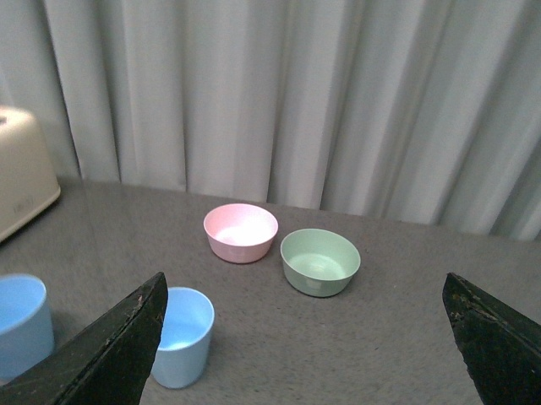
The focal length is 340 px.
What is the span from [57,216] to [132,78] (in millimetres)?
258

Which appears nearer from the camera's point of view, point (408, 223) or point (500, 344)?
point (500, 344)

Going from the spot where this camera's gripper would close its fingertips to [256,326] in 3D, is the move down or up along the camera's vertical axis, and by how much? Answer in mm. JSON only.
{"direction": "down", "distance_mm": 120}

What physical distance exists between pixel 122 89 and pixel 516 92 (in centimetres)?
68.7

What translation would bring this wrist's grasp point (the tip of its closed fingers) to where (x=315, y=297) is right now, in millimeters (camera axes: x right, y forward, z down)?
(53, 357, 101)

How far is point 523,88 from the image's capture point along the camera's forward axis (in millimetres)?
560

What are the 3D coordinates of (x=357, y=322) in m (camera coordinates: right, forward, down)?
(0.113, 0.437, 0.152)

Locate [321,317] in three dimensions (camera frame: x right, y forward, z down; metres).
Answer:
(0.065, 0.431, 0.143)

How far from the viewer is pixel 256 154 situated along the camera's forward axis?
63.0 cm

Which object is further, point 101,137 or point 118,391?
point 101,137

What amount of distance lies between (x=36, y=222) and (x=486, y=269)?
73.9cm

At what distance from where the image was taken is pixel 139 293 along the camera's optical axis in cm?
8.7

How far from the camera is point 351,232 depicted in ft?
1.95

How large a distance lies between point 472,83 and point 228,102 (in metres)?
0.41

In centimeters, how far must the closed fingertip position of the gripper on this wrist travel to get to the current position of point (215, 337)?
31.4

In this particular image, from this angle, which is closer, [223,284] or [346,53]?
[223,284]

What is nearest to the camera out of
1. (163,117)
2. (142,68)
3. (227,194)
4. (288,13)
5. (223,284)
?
(223,284)

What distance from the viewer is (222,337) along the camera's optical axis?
14.97 inches

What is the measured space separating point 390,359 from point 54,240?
1.557 ft

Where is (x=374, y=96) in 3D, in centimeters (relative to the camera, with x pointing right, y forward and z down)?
(18.1, 59.1, -19.4)

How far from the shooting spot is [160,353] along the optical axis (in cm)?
30.0

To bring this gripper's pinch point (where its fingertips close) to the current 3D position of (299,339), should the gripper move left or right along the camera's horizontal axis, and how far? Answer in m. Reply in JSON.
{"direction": "right", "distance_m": 0.026}

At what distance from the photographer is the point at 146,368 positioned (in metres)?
0.09

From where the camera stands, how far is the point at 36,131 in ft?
1.74

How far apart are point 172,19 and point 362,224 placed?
0.47 metres

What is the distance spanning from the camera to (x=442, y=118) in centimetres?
59.7

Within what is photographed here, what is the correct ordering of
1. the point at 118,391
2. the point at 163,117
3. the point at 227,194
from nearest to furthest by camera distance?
the point at 118,391, the point at 163,117, the point at 227,194
